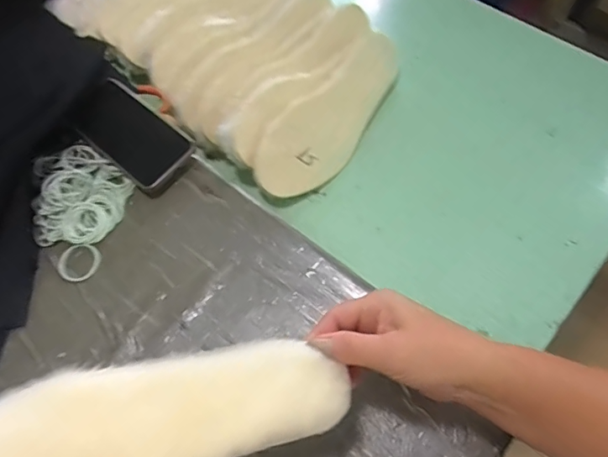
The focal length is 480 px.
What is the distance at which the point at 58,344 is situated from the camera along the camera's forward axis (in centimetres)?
46.6

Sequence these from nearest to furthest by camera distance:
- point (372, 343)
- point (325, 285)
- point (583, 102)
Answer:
point (372, 343) < point (325, 285) < point (583, 102)

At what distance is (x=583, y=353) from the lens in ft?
3.936

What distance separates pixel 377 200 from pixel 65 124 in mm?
368

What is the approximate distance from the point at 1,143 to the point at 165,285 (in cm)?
24.9

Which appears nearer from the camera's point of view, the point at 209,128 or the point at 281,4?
the point at 209,128

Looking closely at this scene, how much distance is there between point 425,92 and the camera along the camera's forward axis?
61.7cm

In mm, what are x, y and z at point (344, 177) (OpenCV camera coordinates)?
(49, -62, 585)

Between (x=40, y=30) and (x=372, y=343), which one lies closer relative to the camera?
(x=372, y=343)

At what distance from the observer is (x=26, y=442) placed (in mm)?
251

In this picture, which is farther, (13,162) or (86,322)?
(13,162)

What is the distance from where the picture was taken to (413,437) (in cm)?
40.3

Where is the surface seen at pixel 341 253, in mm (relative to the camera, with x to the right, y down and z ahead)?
(42, 28, 540)

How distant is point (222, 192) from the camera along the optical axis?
52.4 centimetres

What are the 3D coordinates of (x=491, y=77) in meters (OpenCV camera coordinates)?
(0.243, -0.195, 0.623)

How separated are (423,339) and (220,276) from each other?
0.228 m

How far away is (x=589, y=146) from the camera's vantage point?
0.591m

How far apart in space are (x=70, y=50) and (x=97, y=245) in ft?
0.851

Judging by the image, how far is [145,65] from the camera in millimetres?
640

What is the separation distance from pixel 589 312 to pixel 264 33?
1090 millimetres

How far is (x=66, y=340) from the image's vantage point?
1.532ft

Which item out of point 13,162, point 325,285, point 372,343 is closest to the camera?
point 372,343

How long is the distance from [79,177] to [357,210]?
0.319 meters
